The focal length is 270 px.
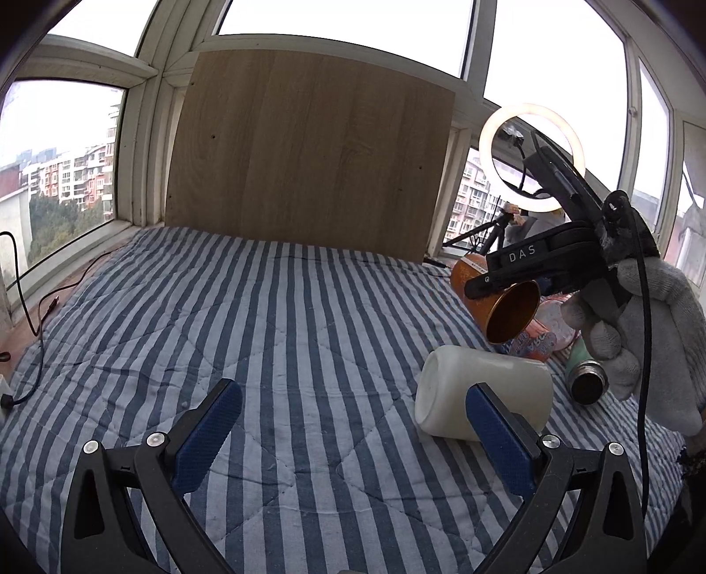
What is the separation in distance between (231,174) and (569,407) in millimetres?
632

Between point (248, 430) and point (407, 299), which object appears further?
point (407, 299)

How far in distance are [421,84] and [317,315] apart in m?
0.501

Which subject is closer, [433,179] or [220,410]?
[220,410]

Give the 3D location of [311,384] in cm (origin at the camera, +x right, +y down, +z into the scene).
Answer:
(-3.5, 6.8, 21.1)

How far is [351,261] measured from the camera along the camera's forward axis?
454mm

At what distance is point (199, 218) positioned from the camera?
1.452 feet

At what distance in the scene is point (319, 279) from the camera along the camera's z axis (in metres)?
0.380

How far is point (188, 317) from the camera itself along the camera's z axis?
0.241 m

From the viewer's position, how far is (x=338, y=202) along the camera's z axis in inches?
18.97

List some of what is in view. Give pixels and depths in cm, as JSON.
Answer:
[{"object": "wooden board", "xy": [309, 150], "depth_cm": 43.5}, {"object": "white cup", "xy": [452, 388], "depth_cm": 16.1}]

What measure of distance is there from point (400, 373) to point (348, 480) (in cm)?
12.1

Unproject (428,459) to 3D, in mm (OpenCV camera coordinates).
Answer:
(53, 113, 166)

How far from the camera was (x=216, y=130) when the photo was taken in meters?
0.383

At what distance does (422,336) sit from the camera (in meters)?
0.307

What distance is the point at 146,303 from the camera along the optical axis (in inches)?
9.37

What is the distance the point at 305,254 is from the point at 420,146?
12.37 inches

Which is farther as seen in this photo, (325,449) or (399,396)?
(399,396)
